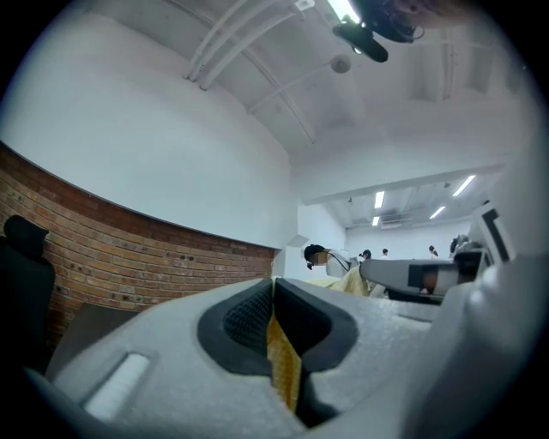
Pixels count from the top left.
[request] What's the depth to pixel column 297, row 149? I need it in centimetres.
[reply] Roughly 209.8 cm from the viewpoint.
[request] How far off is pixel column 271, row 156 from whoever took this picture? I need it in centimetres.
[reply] Around 173.9 cm.
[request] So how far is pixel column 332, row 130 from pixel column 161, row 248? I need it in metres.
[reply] I get 2.623 m.
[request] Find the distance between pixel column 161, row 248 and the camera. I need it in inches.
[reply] Its depth is about 29.7 in.
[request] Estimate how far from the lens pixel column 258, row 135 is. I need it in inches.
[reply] It's roughly 61.5 in from the lens.
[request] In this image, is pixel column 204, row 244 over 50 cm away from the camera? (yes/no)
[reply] Yes.
